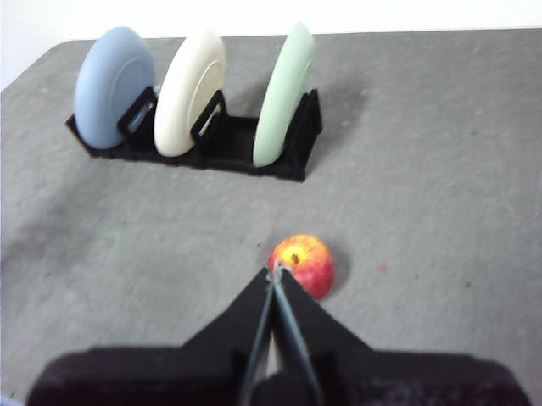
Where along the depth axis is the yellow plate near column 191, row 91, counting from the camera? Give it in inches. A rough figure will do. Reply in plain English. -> It's about 20 inches away.
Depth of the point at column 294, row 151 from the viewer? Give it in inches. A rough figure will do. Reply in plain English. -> Looks like 20 inches.
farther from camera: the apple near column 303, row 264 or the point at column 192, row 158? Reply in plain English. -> I'd go with the point at column 192, row 158.
